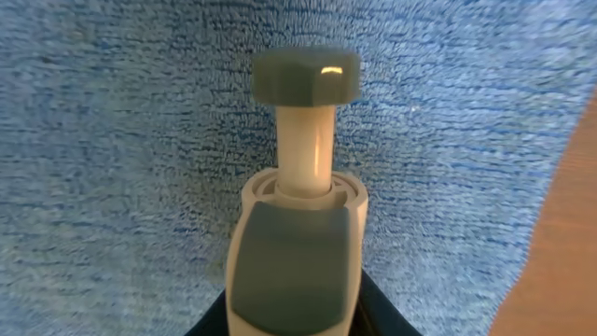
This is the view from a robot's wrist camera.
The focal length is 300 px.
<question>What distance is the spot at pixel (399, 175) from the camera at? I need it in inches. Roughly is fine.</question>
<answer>~5in</answer>
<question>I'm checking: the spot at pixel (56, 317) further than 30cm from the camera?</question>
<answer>no</answer>
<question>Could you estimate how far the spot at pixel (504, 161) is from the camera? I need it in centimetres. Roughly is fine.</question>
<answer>~12cm</answer>
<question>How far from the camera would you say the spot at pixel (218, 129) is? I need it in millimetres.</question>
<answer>~121mm</answer>
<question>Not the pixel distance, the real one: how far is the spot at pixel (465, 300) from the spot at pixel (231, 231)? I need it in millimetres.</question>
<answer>~115mm</answer>
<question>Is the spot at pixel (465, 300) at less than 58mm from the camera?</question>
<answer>no</answer>
